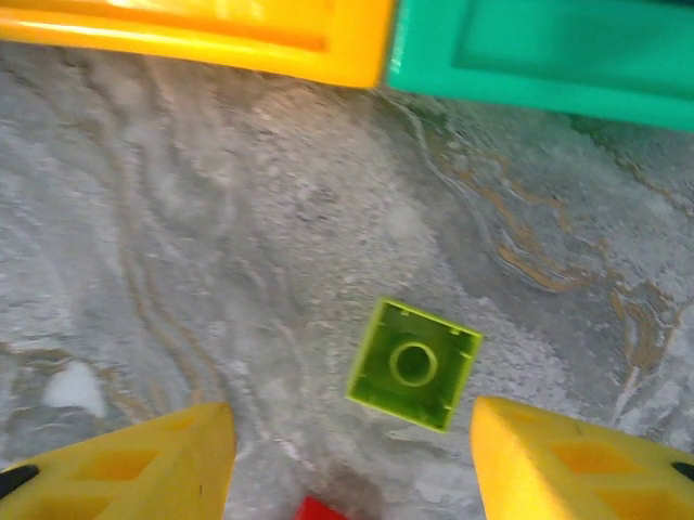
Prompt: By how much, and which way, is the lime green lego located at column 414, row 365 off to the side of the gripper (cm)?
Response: right 1.9 cm

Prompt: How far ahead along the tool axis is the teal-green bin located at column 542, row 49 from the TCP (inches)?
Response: 1.9 in

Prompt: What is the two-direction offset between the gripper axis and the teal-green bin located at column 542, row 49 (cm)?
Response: right 4.8 cm, up 7.5 cm

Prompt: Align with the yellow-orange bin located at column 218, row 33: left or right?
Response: left

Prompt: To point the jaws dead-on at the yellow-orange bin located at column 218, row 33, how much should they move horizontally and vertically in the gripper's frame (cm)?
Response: left 3.5 cm, up 7.9 cm

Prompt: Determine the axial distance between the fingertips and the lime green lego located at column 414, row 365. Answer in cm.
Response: 3.5 cm

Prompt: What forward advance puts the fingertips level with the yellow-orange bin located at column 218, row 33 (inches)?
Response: 2.2 in

